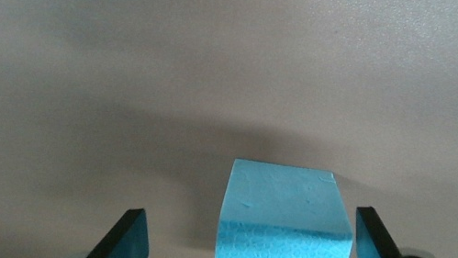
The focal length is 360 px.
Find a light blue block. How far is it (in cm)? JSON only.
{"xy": [284, 240], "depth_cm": 14.9}
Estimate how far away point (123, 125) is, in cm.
20.4
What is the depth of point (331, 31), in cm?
19.3
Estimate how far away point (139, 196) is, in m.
0.215
